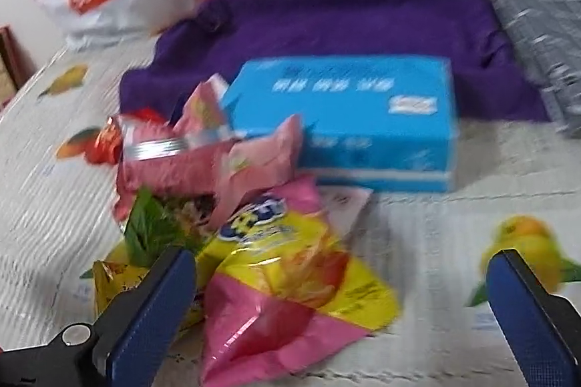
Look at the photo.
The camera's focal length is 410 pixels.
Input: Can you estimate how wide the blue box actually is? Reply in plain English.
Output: Close to 3.6 in.
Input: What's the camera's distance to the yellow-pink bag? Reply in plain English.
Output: It's 7.0 in away.
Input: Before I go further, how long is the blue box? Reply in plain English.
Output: I'd guess 5.6 in.
